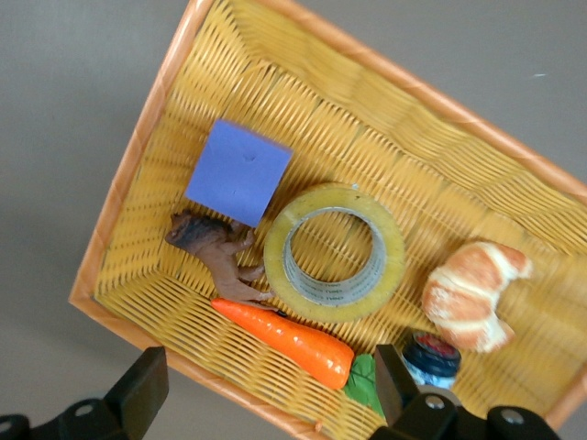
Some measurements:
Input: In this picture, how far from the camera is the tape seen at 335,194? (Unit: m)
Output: Approx. 0.267m.
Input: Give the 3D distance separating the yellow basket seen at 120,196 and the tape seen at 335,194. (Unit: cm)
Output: Approx. 16.0cm.
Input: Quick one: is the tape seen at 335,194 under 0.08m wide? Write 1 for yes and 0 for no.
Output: 0
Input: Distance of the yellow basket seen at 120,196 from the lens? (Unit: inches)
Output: Approx. 10.4in.
